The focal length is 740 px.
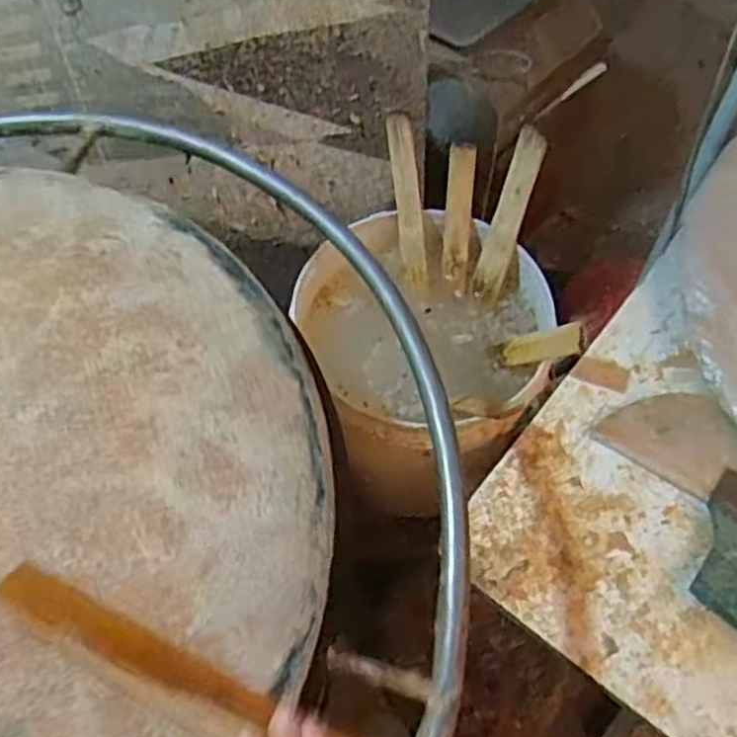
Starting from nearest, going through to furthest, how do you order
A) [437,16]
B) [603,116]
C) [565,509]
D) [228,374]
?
1. [228,374]
2. [565,509]
3. [437,16]
4. [603,116]

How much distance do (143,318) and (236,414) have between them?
0.382 ft

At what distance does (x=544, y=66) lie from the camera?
131.6 cm

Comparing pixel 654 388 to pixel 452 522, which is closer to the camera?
pixel 452 522

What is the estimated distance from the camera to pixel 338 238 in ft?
2.07

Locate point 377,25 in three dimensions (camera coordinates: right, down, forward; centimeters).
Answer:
(1.1, -39.1, 84.2)

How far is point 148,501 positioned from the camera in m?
0.50

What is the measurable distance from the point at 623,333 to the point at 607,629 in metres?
0.31

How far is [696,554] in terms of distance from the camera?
0.67 m

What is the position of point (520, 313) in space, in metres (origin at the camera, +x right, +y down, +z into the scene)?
(0.175, -0.063, 0.851)

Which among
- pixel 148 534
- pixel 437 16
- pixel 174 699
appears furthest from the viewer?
pixel 437 16

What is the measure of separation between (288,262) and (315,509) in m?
0.62

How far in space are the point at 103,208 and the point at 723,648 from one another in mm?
650

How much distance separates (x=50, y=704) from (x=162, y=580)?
9.3cm

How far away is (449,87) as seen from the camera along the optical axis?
1.20 metres

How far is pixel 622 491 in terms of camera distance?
27.78 inches

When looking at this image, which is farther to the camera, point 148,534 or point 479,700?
point 479,700

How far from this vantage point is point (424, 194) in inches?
39.84

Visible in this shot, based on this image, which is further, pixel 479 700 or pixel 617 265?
pixel 617 265

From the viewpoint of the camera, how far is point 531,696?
1.03 meters

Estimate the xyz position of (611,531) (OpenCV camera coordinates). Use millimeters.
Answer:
(225, 151, 685)

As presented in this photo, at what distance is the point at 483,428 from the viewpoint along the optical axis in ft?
2.46

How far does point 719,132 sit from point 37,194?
37.58 inches
